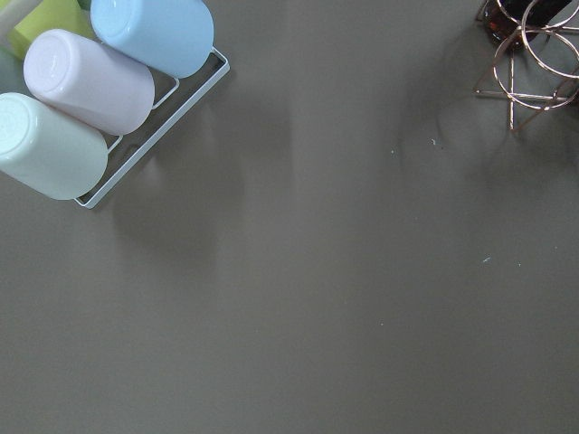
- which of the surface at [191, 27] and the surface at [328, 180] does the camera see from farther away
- The surface at [328, 180].
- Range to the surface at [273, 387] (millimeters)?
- 419 millimeters.
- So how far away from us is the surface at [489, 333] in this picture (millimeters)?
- 420 millimeters.
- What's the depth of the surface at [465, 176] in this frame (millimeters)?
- 449 millimeters.
